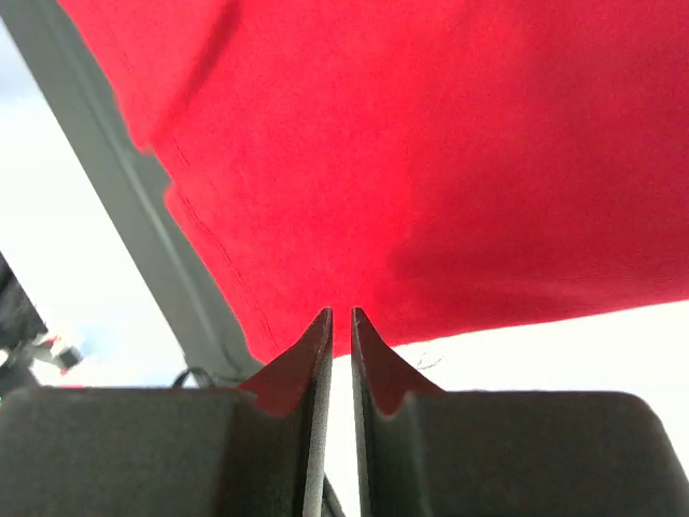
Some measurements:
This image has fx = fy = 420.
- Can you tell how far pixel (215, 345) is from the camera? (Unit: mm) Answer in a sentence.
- Looking through the camera, pixel (215, 345) is about 307 mm away.
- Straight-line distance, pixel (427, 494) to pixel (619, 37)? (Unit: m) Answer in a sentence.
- The distance from pixel (427, 494) to pixel (619, 37) is 0.112 m.
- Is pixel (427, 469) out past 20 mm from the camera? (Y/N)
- Y.
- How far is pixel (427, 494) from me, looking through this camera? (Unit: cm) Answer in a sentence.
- Looking through the camera, pixel (427, 494) is about 3.4 cm away.
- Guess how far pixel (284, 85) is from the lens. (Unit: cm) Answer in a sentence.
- Along the camera's viewing axis, pixel (284, 85) is 16.3 cm out.
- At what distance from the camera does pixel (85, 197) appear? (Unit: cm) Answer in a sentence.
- Measured from the camera, pixel (85, 197) is 33.6 cm away.
